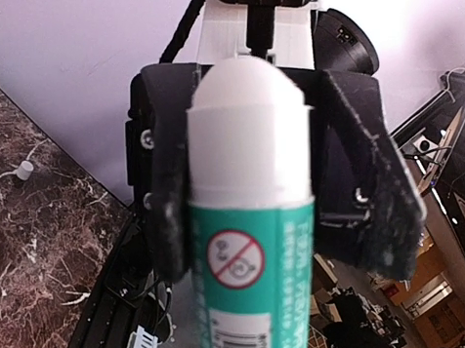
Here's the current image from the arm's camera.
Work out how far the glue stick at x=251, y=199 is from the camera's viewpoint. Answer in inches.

2.0 in

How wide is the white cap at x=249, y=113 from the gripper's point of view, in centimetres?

2.0 cm

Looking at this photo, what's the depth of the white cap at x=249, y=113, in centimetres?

4.9 cm

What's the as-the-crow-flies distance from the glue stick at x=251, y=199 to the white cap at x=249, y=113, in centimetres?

1.3 cm

